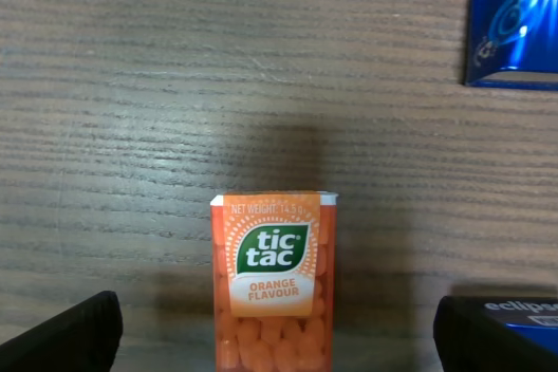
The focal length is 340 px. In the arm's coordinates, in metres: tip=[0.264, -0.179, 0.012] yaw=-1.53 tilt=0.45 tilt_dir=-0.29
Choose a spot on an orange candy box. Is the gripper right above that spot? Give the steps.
Orange candy box: at (276, 291)
Where the gripper would land: (269, 310)
Error right in the picture ~ 0.001 m
Error up in the picture ~ 0.006 m
Picture right, in the arm's axes = (cos(yaw), sin(yaw)) = (cos(-1.53), sin(-1.53)) = (0.041, -0.999)
Picture up, in the arm's axes = (-sin(yaw), cos(yaw)) = (0.999, 0.041)
Move = error right * picture right + error up * picture up = 0.001 * (0.041, -0.999) + 0.006 * (0.999, 0.041) = (0.006, -0.001) m
Goal = tip + move = (0.264, -0.179) + (0.006, -0.001) = (0.270, -0.180) m
Distance to move = sqrt(0.006**2 + (-0.001)**2) = 0.006 m
Lined up (within 0.02 m)? 0.006 < 0.02, so yes
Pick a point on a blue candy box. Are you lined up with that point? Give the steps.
Blue candy box: at (542, 318)
Where the gripper would land: (269, 310)
Error right in the picture ~ 0.083 m
Error up in the picture ~ -0.003 m
Picture right, in the arm's axes = (cos(yaw), sin(yaw)) = (cos(-1.53), sin(-1.53)) = (0.041, -0.999)
Picture up, in the arm's axes = (-sin(yaw), cos(yaw)) = (0.999, 0.041)
Move = error right * picture right + error up * picture up = 0.083 * (0.041, -0.999) + (-0.003) * (0.999, 0.041) = (0.000, -0.083) m
Goal = tip + move = (0.264, -0.179) + (0.000, -0.083) = (0.264, -0.262) m
Distance to move = sqrt(0.000**2 + (-0.083)**2) = 0.083 m
Lined up (within 0.02 m)? 0.083 >= 0.02, so no
